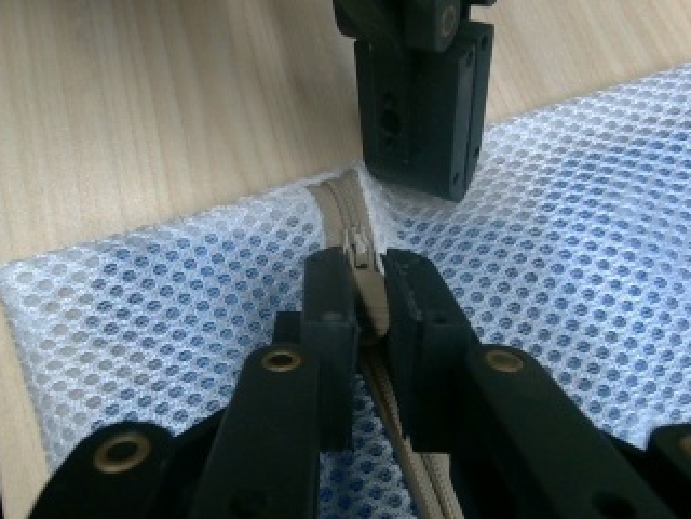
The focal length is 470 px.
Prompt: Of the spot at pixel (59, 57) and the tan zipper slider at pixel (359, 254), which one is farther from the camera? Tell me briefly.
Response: The spot at pixel (59, 57), it's more distant.

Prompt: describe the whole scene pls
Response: A white mesh fabric item with something blue showing through its holes lies on a light wood-grain surface. A tan zipper runs down the middle of it, and two black gripper fingers reach in from the bottom on either side of the zipper pull. Another black mechanical part comes down from the top, by the edge of the fabric.

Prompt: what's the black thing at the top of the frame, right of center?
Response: It's a black mechanical part with holes in it, likely the end of another gripper.

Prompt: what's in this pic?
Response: A black gripper's fingers sit on either side of a tan zipper slider on a white mesh item, with another black gripper part near the fabric's top edge.

